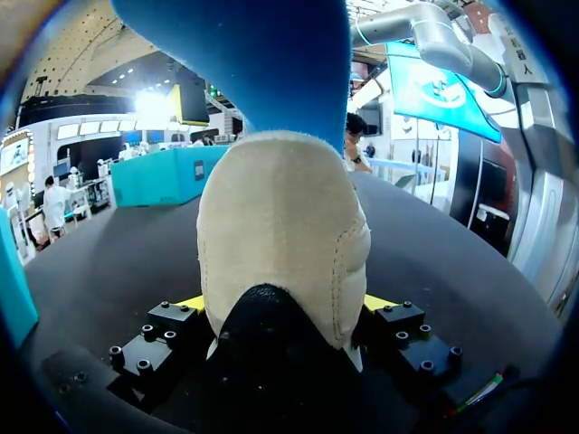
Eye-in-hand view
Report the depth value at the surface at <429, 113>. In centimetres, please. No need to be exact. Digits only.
92

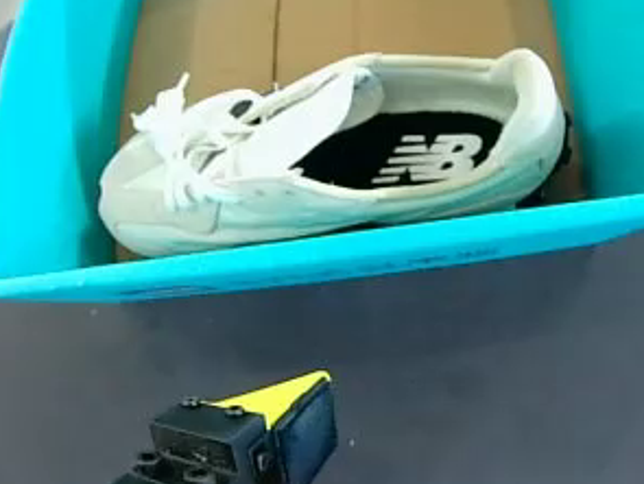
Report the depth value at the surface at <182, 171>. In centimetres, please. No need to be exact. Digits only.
23

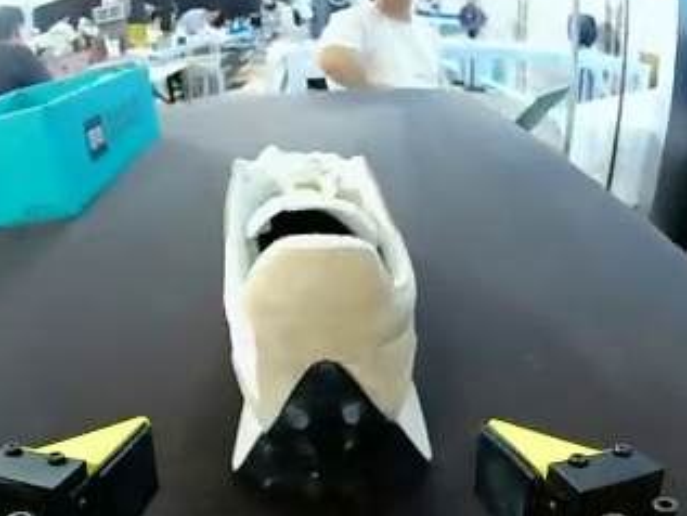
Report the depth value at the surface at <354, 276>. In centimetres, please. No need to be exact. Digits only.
15

